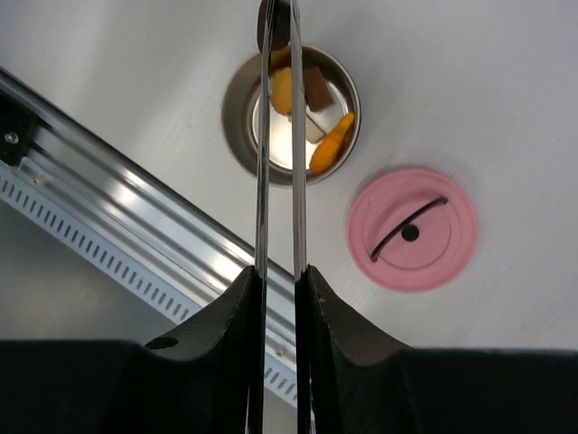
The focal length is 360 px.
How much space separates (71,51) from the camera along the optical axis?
0.385 m

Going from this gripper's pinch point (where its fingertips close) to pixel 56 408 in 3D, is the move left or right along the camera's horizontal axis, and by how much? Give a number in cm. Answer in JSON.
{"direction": "left", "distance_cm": 1.6}

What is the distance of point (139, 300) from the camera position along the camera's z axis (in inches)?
16.87

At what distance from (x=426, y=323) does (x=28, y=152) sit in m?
0.498

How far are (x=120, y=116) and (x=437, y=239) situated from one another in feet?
1.176

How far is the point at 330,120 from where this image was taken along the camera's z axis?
1.118 feet

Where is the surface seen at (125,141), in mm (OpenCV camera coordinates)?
(-183, -88, 394)

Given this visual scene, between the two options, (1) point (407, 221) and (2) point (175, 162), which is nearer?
(1) point (407, 221)

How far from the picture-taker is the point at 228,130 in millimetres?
314

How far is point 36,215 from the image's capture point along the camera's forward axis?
43.1 cm

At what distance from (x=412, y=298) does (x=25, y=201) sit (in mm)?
468

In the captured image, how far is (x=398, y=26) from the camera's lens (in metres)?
0.321

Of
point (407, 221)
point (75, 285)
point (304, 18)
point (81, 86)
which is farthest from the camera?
point (75, 285)

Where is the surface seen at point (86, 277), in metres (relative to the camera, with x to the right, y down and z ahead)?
(-0.251, 0.071, 0.435)

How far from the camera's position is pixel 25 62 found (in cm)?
39.8

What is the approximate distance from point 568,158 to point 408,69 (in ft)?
0.544

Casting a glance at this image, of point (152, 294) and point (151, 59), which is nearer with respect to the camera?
point (151, 59)

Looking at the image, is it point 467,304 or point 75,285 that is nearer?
point 467,304

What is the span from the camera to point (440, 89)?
325 mm

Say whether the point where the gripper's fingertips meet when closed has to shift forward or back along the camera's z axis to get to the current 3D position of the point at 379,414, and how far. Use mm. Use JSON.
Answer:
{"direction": "back", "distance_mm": 106}

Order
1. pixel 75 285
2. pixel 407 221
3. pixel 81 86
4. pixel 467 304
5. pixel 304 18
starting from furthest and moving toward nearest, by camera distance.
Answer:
pixel 75 285 → pixel 81 86 → pixel 467 304 → pixel 304 18 → pixel 407 221

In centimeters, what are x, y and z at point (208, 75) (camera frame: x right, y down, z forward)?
(-8.3, -14.8, 36.2)

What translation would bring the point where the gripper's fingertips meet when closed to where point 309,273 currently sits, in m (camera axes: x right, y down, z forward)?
(0.011, -0.001, -0.021)

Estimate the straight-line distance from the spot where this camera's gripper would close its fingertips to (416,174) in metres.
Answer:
0.227

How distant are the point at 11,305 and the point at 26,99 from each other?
266 millimetres

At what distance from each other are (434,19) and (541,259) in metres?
0.248

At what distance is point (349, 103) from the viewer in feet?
1.086
